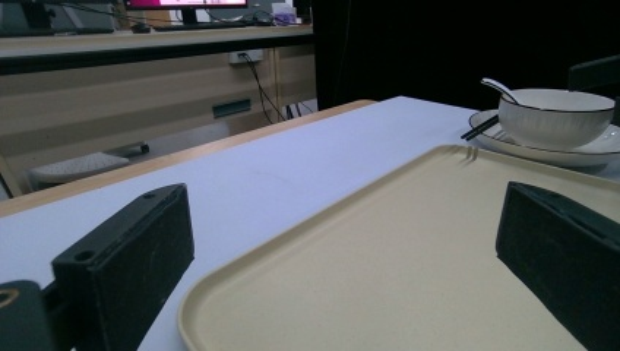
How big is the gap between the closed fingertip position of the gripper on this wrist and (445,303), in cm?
13.6

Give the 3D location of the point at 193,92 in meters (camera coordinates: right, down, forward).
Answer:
(-0.500, -0.357, 1.375)

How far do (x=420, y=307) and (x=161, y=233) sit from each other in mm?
175

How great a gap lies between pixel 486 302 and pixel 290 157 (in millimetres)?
279

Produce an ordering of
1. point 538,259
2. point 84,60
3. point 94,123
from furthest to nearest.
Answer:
point 94,123
point 84,60
point 538,259

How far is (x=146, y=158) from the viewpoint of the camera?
1806mm

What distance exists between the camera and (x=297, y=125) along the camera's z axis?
0.606 meters

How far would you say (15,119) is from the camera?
1056 millimetres

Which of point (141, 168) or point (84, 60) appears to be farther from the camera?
point (84, 60)

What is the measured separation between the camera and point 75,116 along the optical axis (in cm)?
115.8

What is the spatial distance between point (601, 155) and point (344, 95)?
110.5 centimetres

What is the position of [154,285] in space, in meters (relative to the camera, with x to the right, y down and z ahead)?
(-0.035, 0.025, 0.071)

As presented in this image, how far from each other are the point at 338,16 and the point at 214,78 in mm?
592

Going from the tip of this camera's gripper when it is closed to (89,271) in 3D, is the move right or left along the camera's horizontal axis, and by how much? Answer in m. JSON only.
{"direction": "left", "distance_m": 0.048}

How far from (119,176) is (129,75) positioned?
1.000 metres

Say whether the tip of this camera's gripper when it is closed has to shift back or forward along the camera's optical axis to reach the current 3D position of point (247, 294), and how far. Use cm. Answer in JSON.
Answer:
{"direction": "forward", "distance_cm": 9.7}

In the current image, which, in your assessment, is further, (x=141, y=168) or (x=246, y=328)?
(x=141, y=168)

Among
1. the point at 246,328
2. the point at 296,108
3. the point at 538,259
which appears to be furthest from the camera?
the point at 296,108

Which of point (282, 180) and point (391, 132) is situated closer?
point (282, 180)

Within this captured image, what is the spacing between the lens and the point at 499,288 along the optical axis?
0.681 feet

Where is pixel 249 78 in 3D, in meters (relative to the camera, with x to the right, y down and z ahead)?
(-0.279, -0.455, 1.490)

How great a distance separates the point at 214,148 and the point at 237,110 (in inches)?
42.10

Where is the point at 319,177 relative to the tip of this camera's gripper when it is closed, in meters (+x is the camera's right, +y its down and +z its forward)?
(0.002, -0.003, 0.251)

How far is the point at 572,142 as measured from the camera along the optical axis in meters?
0.343

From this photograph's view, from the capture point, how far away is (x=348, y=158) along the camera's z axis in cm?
40.9

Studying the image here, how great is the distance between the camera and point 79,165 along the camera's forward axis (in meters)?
1.562

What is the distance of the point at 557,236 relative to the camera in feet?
0.231
